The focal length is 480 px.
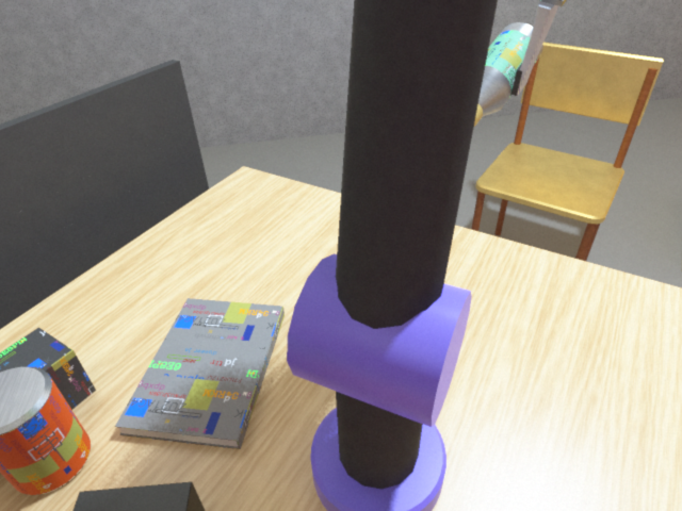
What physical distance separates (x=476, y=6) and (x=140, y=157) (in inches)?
32.38

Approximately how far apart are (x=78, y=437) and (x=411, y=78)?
18.39 inches

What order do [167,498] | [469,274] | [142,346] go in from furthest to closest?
[469,274] → [142,346] → [167,498]

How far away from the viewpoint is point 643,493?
0.455 m

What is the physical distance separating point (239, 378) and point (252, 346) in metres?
0.048

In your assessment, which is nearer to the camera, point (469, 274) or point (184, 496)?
point (184, 496)

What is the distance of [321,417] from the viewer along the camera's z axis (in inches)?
20.91

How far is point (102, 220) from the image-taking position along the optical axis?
891 mm

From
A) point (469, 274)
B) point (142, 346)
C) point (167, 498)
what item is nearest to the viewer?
point (167, 498)

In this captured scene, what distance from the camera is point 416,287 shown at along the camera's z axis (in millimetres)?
301

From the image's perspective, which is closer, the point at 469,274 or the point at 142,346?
the point at 142,346

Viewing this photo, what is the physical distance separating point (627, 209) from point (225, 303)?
2360 mm

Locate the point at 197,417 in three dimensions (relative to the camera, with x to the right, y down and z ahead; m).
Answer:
(-0.152, 0.173, 0.517)

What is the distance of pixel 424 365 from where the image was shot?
0.301m

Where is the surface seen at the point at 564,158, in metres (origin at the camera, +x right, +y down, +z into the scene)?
(0.865, -0.377, 1.848)

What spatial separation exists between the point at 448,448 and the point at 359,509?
0.408 ft

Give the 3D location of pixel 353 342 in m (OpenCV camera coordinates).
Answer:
(0.008, 0.058, 0.319)

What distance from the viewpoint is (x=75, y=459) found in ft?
1.574

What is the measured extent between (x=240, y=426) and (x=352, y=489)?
0.460ft

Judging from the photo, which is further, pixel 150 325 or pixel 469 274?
pixel 469 274

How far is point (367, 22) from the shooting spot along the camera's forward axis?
246 mm

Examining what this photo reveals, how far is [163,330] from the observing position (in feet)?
2.103

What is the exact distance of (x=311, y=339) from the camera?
0.329 meters
